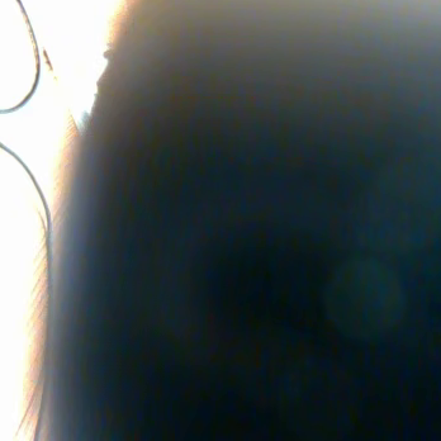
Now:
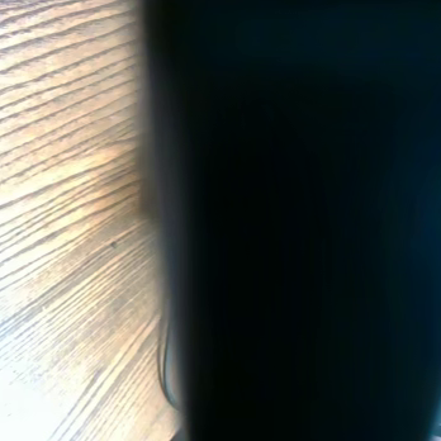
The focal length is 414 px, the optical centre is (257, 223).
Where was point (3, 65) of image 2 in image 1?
out of view
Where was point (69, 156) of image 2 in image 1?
out of view
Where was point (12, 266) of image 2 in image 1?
out of view
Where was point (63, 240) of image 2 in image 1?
out of view
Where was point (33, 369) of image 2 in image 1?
out of view
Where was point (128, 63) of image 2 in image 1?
out of view
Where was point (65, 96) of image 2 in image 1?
out of view
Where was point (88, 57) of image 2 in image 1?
out of view
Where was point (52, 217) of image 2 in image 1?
out of view
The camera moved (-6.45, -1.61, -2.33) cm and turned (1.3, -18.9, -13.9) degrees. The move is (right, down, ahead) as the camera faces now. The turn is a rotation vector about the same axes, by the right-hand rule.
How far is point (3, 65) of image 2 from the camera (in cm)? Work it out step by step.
In image 1: out of view, so can't triangulate
Depth by eye ≈ 21.8 cm
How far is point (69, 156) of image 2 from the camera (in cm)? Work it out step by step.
In image 1: out of view, so can't triangulate
Depth by eye ≈ 26.7 cm
